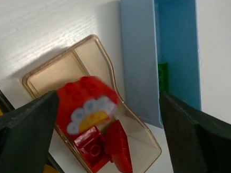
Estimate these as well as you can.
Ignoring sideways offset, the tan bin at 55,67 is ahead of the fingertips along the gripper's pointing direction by 0.043 m.
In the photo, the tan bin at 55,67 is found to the left of the gripper.
